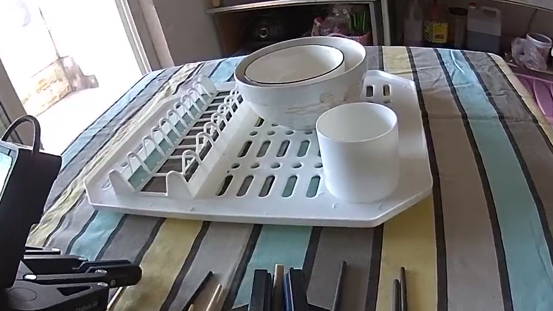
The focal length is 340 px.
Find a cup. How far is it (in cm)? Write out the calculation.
Location: (357, 161)
Opposite edges: (320, 155), (398, 149)
Size in the image = √((398 − 320)² + (155 − 149)²) = 78 px
Real size ≈ 6.2 cm
Depth = focal length × real size ÷ size in the image = 340 × 6.2 ÷ 78 = 27.0 cm
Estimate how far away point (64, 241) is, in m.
0.336
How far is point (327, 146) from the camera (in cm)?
26.0
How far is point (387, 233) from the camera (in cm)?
26.6
